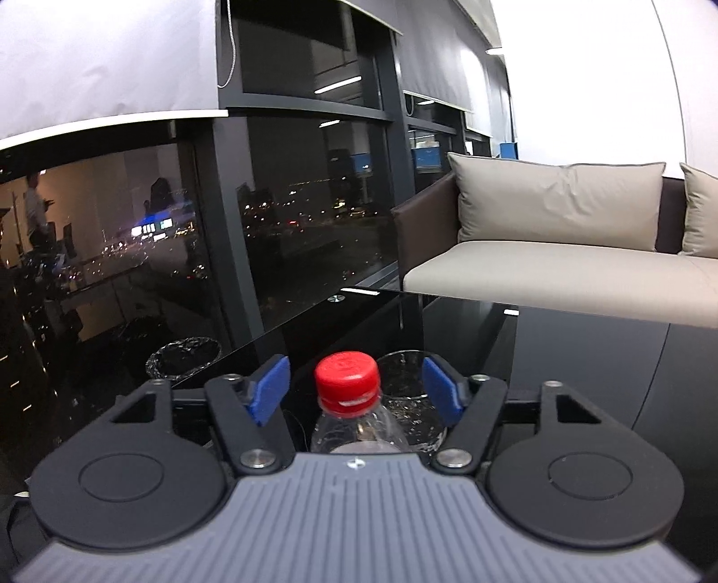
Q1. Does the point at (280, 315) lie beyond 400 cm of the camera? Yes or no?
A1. no

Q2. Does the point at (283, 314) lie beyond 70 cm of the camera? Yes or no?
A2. yes

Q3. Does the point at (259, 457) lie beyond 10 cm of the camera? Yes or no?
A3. no

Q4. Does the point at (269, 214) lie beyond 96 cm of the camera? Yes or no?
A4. yes

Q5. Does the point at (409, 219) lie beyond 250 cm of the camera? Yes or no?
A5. no

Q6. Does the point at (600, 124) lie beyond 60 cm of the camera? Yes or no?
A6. yes

